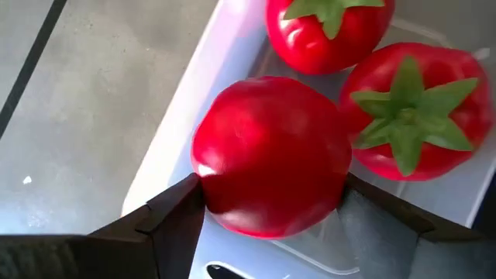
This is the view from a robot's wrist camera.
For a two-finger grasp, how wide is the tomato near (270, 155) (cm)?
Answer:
Best guess: 5.5 centimetres.
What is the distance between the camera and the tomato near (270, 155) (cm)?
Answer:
Approximately 8.3 centimetres.
